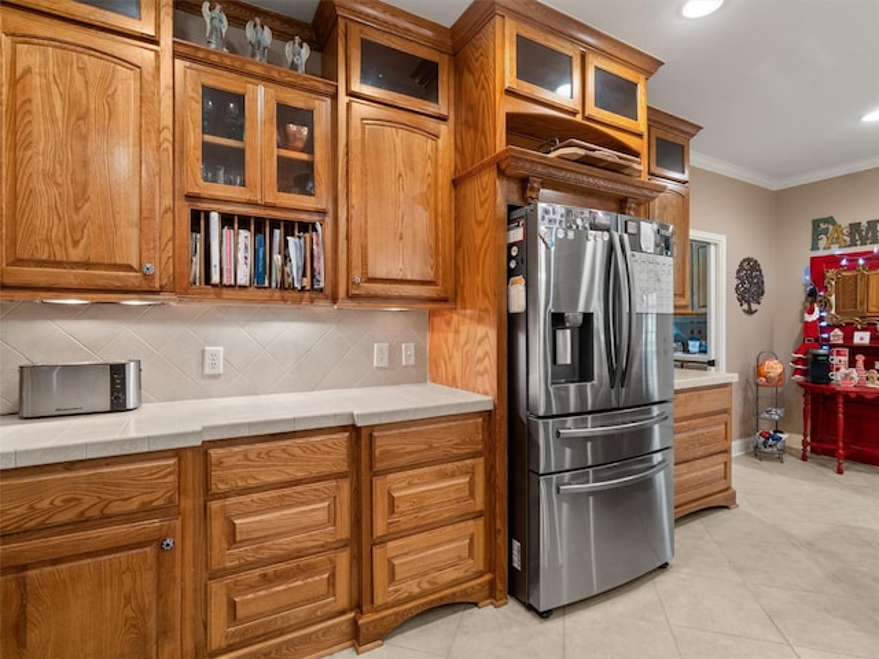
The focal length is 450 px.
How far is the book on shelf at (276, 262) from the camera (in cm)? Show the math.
Endpoints: (277, 228), (276, 288)
Physical size ≈ 26.1 cm
Size in the image = √((277 - 276)² + (288 - 228)²) = 60 px
Depth = focal length × physical size / size in the image = 450 × 26.1 / 60 = 195.8 cm
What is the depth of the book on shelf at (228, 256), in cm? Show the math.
Endpoints: (228, 227), (228, 285)
Physical size ≈ 24.1 cm
Size in the image = 285 - 227 = 58 px
Depth = focal length × physical size / size in the image = 450 × 24.1 / 58 = 187.0 cm
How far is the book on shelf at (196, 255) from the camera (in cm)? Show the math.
Endpoints: (196, 232), (196, 285)
Physical size ≈ 21.2 cm
Size in the image = 285 - 232 = 53 px
Depth = focal length × physical size / size in the image = 450 × 21.2 / 53 = 180.0 cm
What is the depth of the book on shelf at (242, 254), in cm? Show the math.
Endpoints: (244, 229), (243, 286)
Physical size ≈ 23.7 cm
Size in the image = √((244 - 243)² + (286 - 229)²) = 57 px
Depth = focal length × physical size / size in the image = 450 × 23.7 / 57 = 187.1 cm
